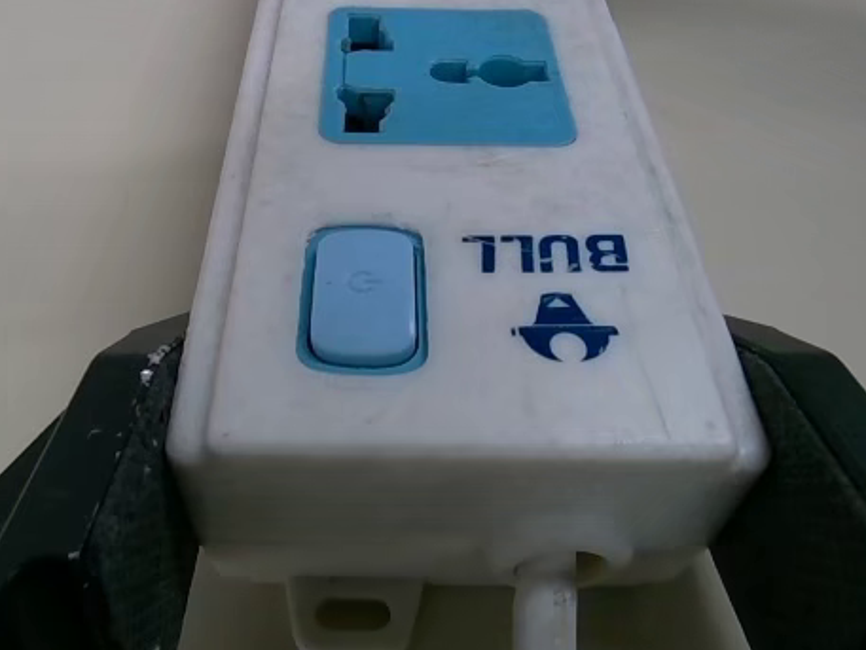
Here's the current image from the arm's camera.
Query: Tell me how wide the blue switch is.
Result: 1.1 cm
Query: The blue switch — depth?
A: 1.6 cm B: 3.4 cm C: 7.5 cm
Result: C
